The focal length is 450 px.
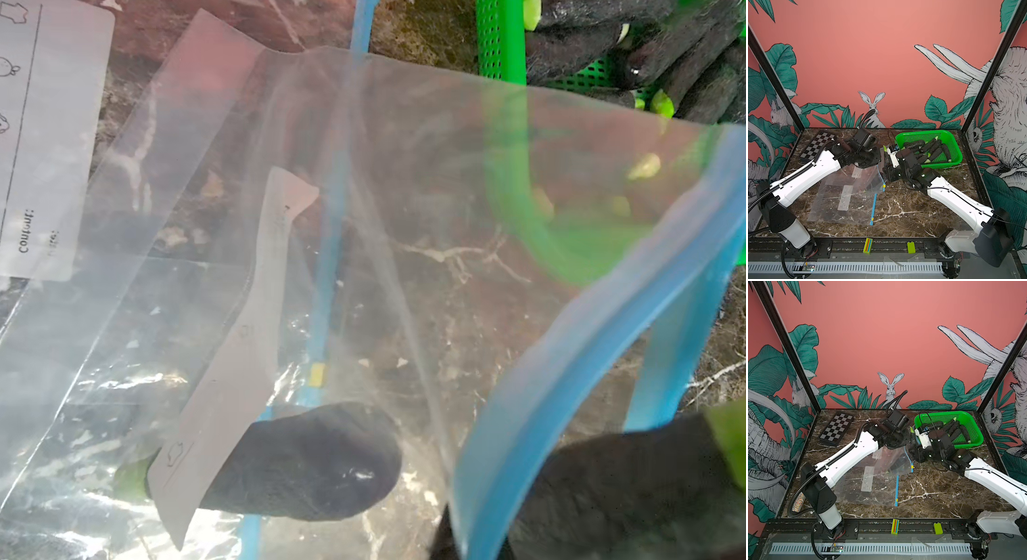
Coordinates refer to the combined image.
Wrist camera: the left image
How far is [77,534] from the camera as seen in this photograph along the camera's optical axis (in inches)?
11.41

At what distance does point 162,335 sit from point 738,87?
0.52 m

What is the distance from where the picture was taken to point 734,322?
0.43m

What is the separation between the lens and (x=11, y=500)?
282 mm

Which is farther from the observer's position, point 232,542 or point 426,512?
point 426,512

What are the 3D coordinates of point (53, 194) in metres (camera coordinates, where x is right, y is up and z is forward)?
(-0.160, 0.043, 0.278)

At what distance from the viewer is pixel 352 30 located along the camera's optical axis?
0.31 metres

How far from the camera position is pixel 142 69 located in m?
0.28

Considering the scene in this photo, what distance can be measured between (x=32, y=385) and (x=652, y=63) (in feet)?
1.51

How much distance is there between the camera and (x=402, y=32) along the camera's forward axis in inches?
12.62

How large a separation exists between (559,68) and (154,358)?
318 mm

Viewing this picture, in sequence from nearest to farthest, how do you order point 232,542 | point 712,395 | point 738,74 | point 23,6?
1. point 23,6
2. point 232,542
3. point 738,74
4. point 712,395

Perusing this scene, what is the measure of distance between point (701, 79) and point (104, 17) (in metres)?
0.45

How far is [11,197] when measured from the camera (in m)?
0.27

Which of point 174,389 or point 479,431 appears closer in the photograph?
point 479,431

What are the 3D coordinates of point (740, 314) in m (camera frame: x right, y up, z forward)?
(0.410, -0.037, 0.434)

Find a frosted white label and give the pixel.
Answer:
(226,404)

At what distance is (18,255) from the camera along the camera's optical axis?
276 millimetres
